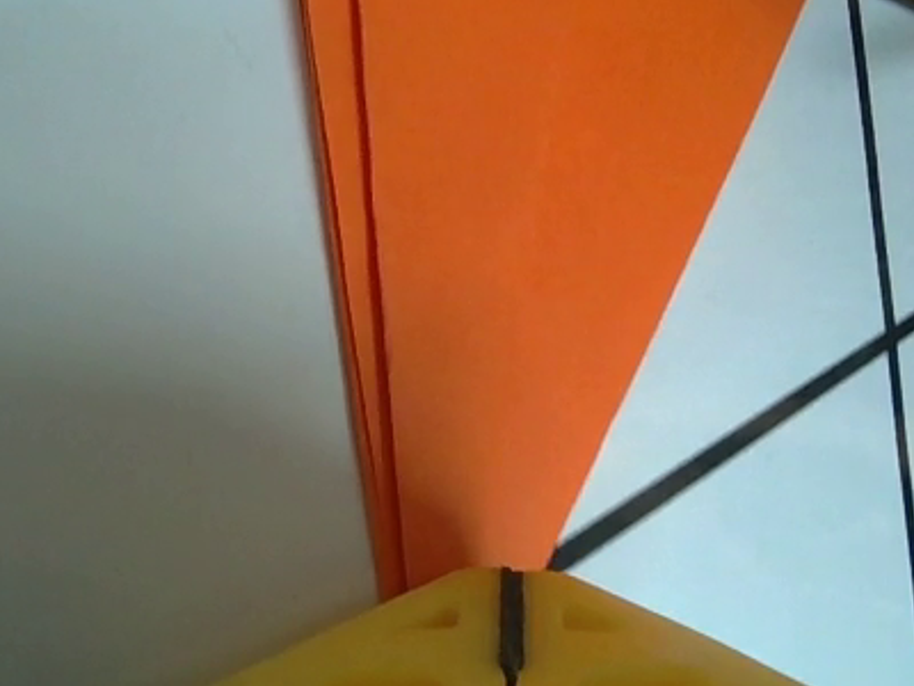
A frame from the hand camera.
Prompt: How far is the fingertip position from the paper at (526, 193), in inches? Roughly is fine. Answer in JSON.
Response: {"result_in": 2}

